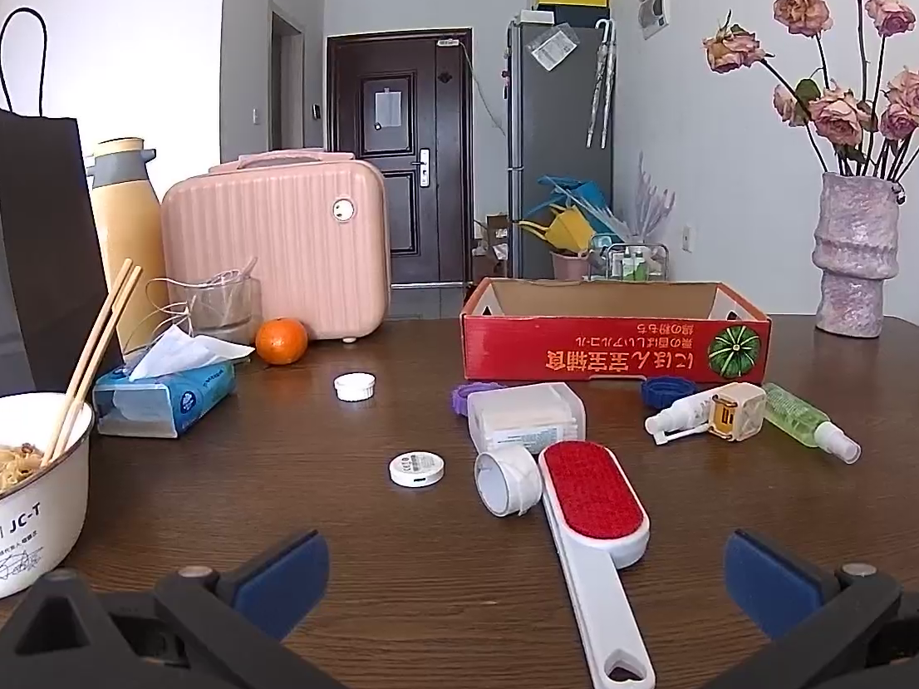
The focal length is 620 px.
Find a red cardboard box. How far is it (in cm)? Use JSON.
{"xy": [524, 332], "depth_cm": 63.2}
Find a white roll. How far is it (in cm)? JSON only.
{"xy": [506, 470], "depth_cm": 38.6}
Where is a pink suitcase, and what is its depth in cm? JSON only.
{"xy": [303, 211], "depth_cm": 71.7}
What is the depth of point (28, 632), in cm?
6.1
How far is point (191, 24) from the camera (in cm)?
231.1
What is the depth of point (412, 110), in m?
4.60
